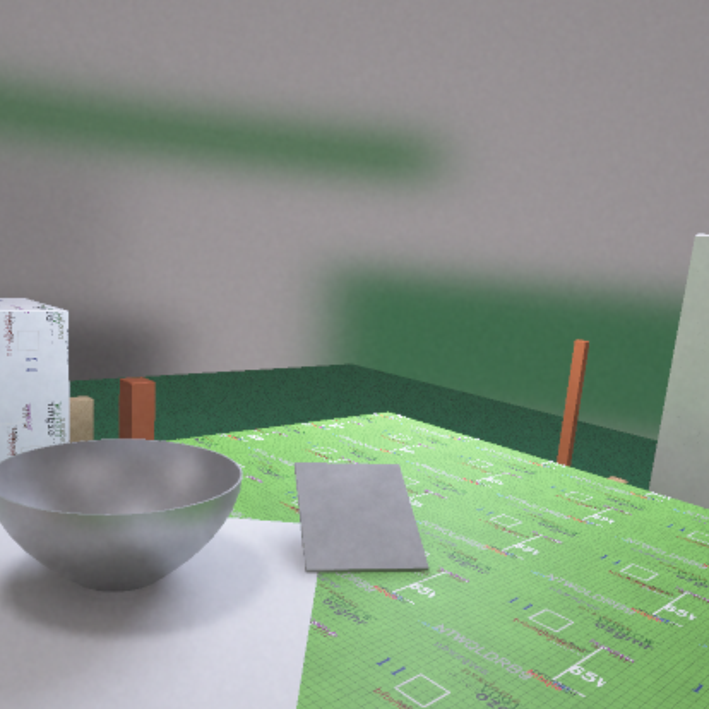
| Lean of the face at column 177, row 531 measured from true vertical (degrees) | 19 deg |
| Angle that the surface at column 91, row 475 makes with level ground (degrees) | 64 deg |
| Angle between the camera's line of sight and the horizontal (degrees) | 8 deg |
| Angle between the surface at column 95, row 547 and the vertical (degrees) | 24 deg |
